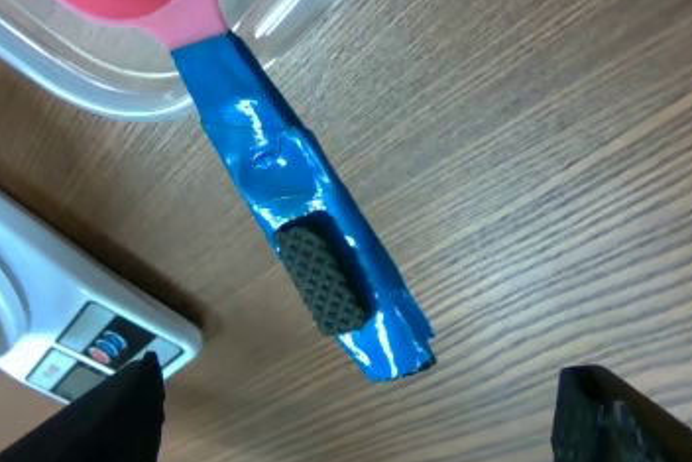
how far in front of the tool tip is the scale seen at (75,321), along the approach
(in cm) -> 19.6cm
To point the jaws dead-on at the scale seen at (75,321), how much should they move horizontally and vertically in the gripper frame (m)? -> left by 0.156m, then down by 0.145m
